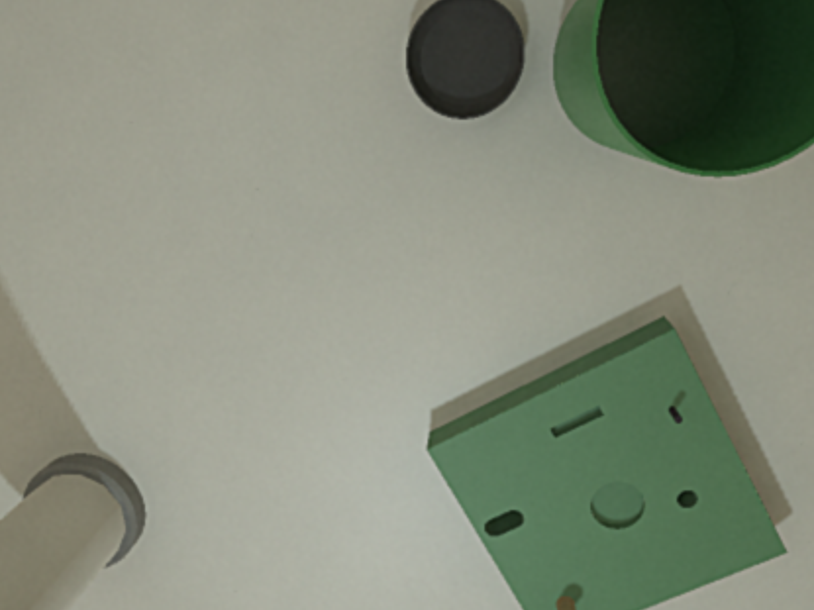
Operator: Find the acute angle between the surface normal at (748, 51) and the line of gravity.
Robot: 90°.
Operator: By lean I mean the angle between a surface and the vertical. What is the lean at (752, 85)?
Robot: 0°.
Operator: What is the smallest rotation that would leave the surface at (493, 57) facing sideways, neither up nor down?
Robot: 90°.
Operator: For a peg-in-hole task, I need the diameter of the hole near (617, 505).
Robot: 0.035 m.
